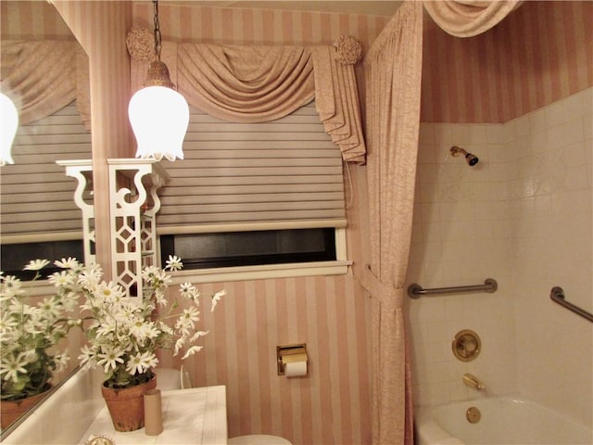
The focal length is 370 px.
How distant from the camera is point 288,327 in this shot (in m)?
1.90

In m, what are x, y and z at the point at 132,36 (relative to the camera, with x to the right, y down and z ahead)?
(-0.77, -0.88, 1.73)

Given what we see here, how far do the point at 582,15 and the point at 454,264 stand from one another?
1344 millimetres

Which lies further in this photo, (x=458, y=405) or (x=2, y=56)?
(x=458, y=405)

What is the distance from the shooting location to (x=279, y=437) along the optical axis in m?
1.79

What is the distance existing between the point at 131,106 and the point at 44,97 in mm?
319

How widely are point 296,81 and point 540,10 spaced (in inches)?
53.1

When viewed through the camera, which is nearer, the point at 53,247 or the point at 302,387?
the point at 53,247

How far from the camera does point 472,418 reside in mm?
2004

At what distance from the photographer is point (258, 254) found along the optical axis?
1.99 m

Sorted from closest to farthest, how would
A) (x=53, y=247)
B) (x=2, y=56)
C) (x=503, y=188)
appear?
(x=2, y=56)
(x=53, y=247)
(x=503, y=188)

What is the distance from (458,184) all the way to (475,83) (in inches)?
24.1

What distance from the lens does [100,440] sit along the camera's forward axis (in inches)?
32.8

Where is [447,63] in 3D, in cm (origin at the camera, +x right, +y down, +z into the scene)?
(88, -92, 212)

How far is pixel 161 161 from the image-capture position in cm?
181

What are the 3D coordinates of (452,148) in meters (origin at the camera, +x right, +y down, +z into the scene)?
(0.89, -0.42, 2.08)

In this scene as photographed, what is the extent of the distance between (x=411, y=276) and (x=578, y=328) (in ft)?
2.59

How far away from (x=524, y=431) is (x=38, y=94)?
8.35 ft

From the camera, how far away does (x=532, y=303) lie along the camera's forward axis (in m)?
2.02

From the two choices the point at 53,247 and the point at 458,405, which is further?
the point at 458,405

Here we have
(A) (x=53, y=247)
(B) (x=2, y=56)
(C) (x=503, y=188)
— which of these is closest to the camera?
(B) (x=2, y=56)

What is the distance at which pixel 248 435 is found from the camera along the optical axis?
1.81 meters

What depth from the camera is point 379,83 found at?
70.0 inches
